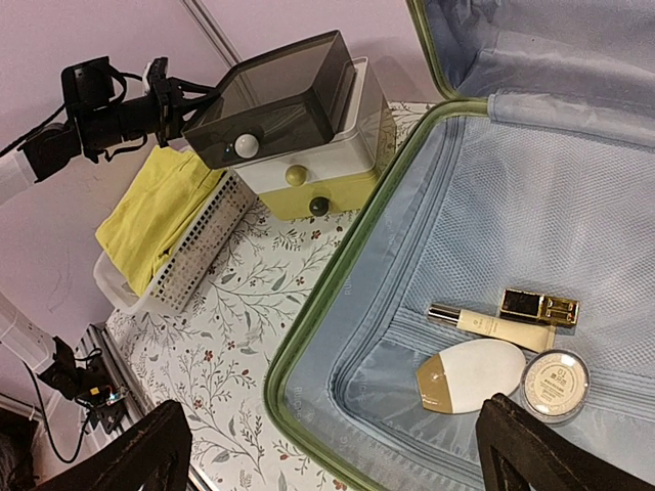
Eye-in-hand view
Query: If the gripper's lateral error is its position minus the tube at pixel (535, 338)'s, with rightward positive in the camera view, is that error positive or negative?
Result: negative
Query: Would the centre of the photo get closer to the tube if the tube were nudged slightly leftward?
Result: yes
